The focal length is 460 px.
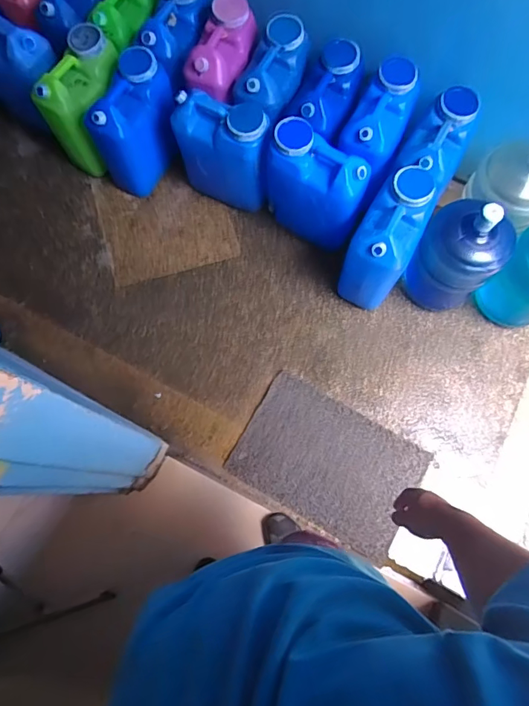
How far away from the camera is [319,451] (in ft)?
4.995

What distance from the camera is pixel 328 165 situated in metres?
1.387

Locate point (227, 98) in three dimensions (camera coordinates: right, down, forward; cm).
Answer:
(-12.3, -85.8, 153.5)

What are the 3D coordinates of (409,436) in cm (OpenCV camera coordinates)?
(49.3, 28.5, 155.3)

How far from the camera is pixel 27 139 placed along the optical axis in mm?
1813

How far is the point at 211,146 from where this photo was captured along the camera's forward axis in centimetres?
148.8

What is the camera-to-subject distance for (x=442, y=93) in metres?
1.422

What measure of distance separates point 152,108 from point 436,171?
95.1cm

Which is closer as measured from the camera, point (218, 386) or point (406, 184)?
point (406, 184)

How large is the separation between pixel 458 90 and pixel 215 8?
2.767ft

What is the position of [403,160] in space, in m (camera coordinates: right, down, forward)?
(0.435, -0.601, 1.424)

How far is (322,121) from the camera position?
1.462 meters

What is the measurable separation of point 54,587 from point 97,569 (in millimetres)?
111

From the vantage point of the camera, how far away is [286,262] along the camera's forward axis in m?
1.705

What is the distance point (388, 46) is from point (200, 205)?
821 mm

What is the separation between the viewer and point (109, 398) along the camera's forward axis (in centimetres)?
158.8

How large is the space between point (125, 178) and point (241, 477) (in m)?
1.160

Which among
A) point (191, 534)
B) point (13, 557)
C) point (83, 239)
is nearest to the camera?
point (13, 557)

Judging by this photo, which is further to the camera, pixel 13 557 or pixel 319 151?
pixel 319 151

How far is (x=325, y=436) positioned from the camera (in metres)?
1.532

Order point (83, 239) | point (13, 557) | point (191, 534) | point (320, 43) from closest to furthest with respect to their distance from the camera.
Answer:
point (13, 557) < point (191, 534) < point (320, 43) < point (83, 239)

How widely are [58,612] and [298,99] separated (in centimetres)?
164.8

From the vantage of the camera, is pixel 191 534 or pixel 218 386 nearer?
pixel 191 534
